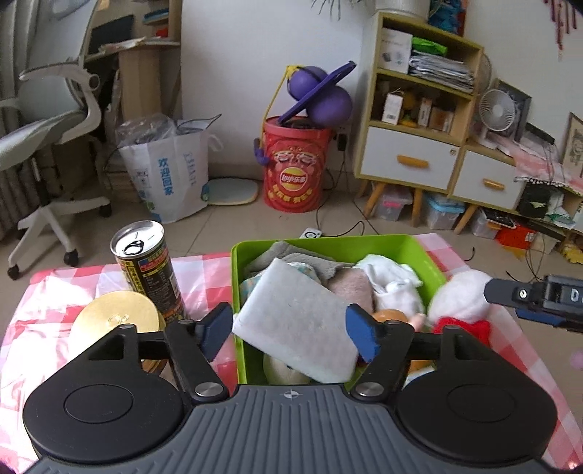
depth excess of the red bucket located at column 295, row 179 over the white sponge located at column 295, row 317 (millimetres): 799
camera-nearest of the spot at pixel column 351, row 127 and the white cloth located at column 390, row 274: white cloth located at column 390, row 274
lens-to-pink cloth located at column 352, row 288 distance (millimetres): 281
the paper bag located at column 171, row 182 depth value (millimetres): 913
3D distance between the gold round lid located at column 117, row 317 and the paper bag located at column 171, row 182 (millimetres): 852
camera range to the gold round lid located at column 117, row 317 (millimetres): 171
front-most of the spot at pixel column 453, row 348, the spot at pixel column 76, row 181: spot at pixel column 453, row 348
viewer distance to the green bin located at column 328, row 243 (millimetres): 343
